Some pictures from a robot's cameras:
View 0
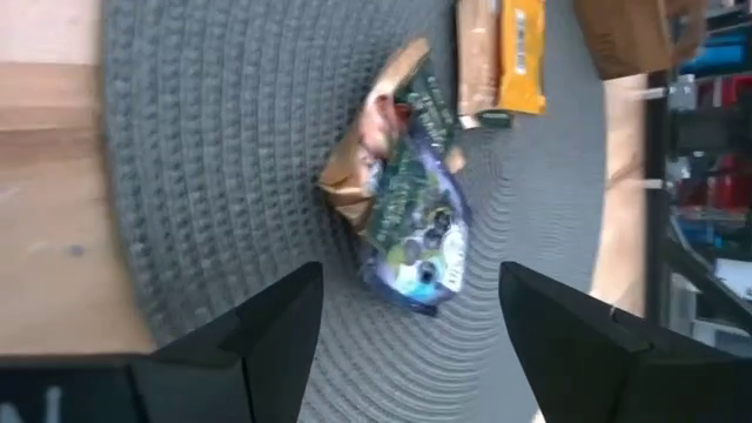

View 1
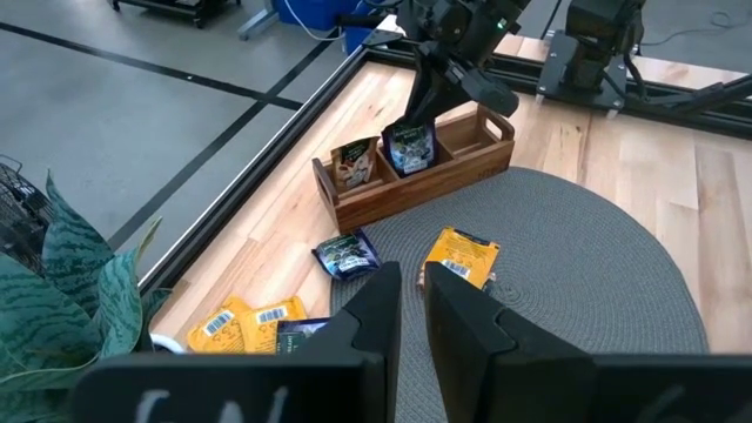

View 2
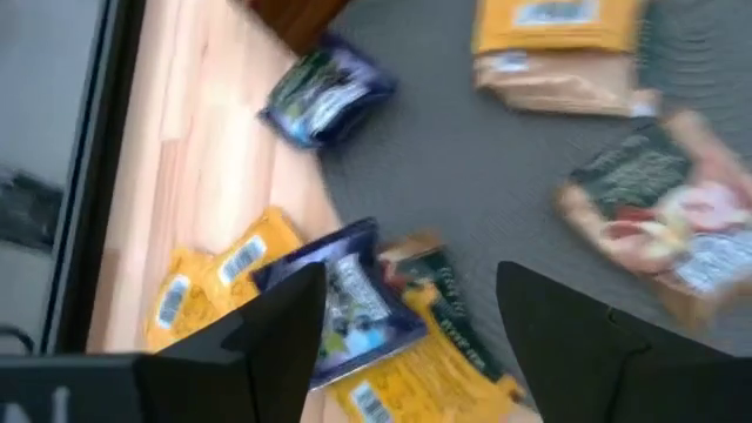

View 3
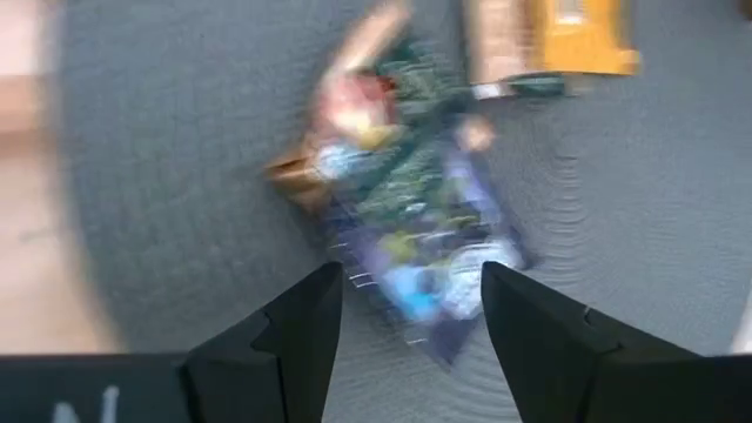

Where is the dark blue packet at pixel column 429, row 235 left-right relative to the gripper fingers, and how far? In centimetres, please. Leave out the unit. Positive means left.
-0.7
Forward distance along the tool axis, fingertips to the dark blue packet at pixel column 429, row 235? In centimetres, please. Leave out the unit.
2.5
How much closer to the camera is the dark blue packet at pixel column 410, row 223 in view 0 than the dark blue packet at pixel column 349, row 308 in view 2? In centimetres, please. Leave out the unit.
2.9
